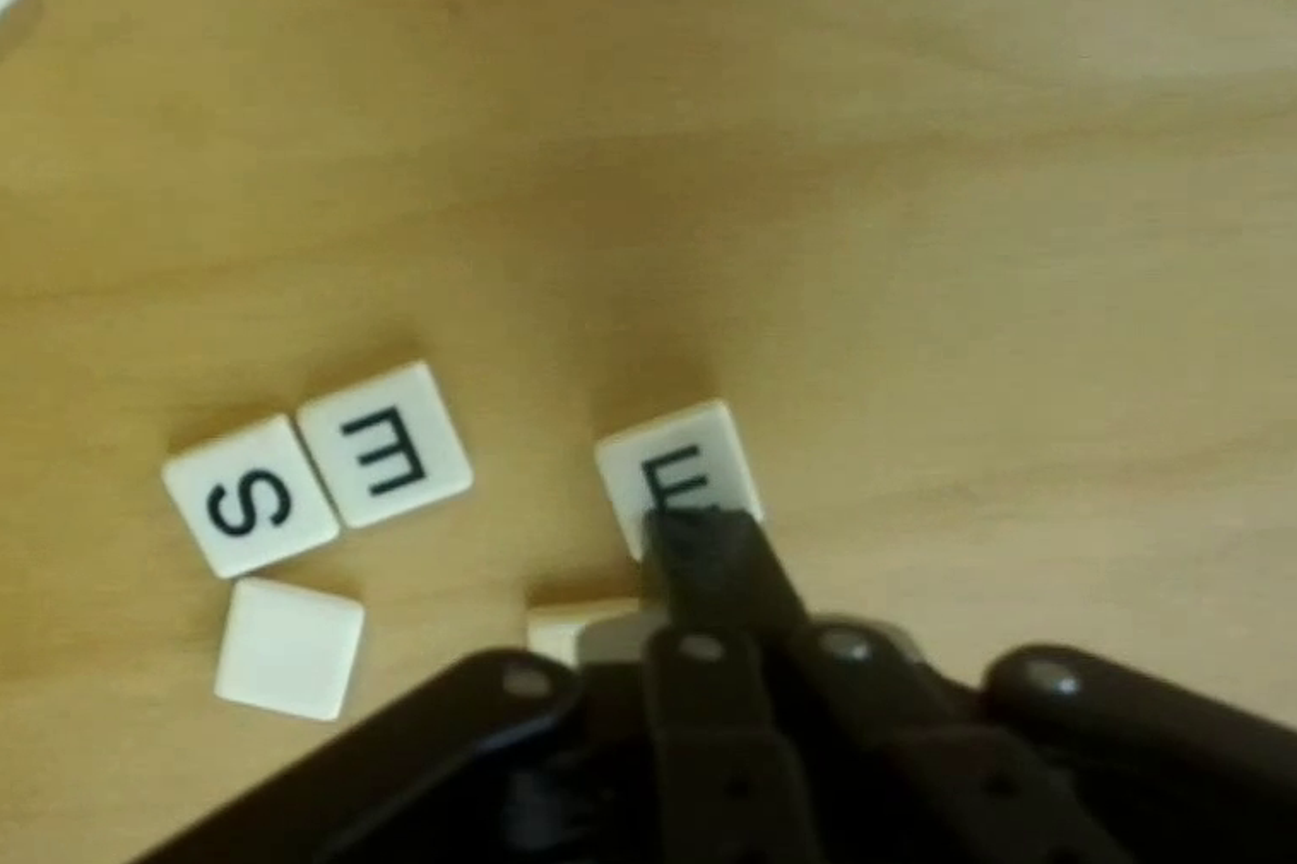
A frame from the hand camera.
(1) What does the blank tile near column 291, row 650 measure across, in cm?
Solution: 1.9cm.
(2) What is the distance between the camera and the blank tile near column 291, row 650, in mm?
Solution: 179mm.
